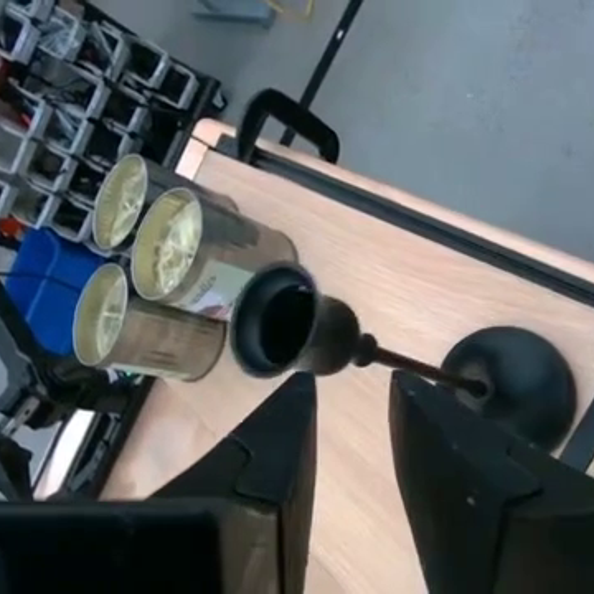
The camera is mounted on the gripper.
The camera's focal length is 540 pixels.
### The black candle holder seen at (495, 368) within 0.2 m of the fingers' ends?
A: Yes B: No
A

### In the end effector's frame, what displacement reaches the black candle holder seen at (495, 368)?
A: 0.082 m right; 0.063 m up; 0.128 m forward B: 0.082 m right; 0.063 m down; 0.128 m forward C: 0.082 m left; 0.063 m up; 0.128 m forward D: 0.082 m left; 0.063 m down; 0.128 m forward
B

